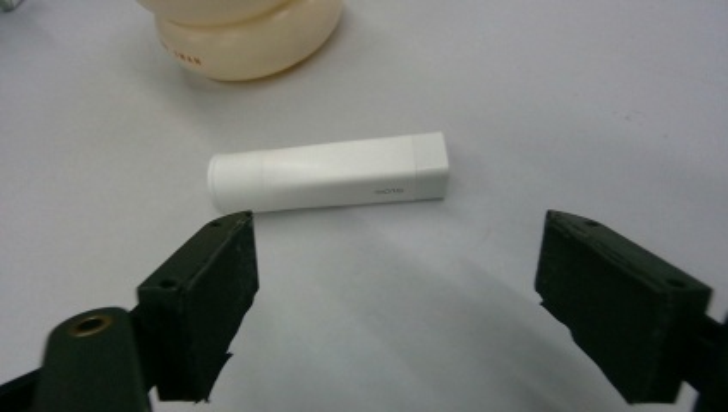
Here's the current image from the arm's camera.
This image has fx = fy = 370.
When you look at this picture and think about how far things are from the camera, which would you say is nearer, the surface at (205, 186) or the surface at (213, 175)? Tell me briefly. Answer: The surface at (213, 175) is nearer.
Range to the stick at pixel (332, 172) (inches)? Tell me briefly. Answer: Looks like 5.3 in.
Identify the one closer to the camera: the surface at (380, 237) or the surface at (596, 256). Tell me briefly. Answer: The surface at (596, 256) is the nearer one.
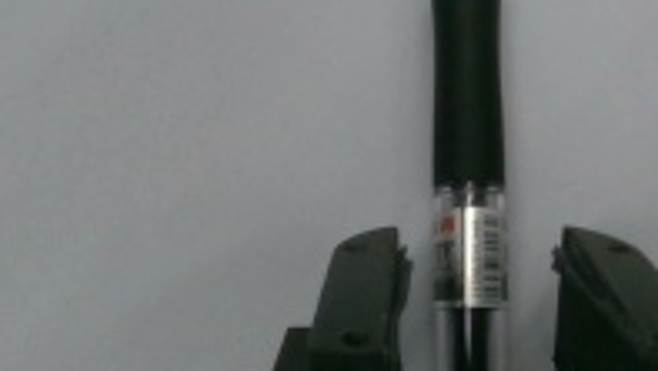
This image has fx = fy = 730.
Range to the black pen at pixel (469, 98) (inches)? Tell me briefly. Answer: Looks like 4.5 in.
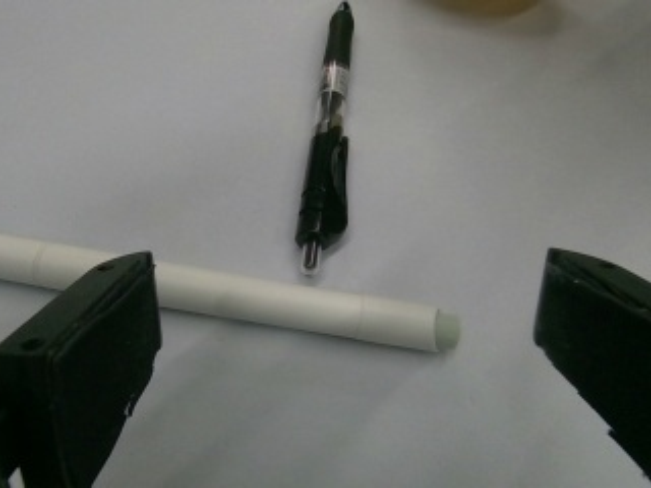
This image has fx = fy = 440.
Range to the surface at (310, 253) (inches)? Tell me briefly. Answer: Looks like 5.4 in.
